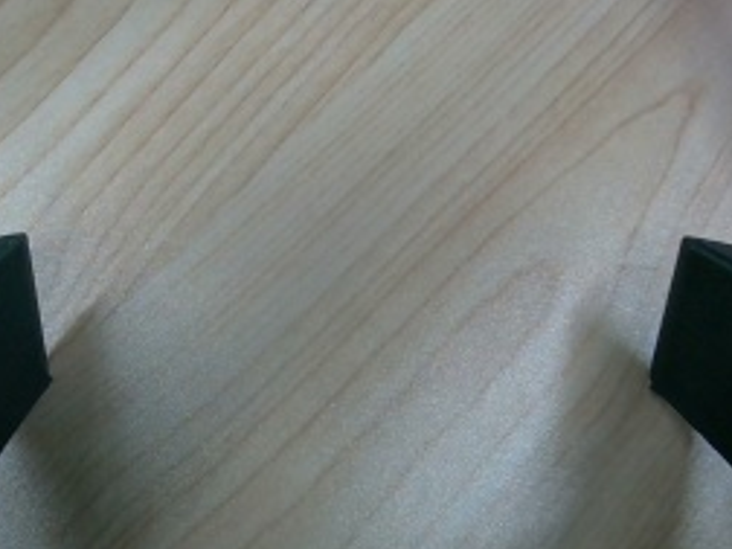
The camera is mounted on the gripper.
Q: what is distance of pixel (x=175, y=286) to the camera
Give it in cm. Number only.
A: 9.8
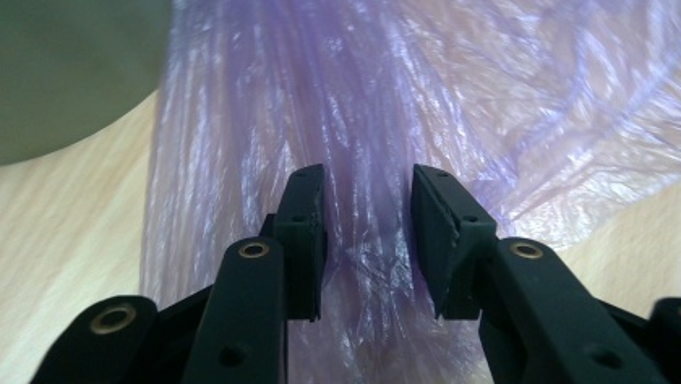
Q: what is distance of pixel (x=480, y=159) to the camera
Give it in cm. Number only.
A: 10.2
